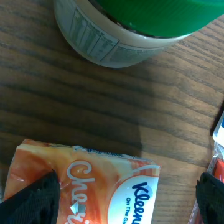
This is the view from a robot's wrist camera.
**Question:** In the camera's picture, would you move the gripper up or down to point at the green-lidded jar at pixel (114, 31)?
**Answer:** up

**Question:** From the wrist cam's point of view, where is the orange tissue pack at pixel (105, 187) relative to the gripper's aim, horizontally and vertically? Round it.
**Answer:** 0.01 m left and 0.00 m down

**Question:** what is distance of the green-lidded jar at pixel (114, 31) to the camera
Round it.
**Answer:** 0.07 m

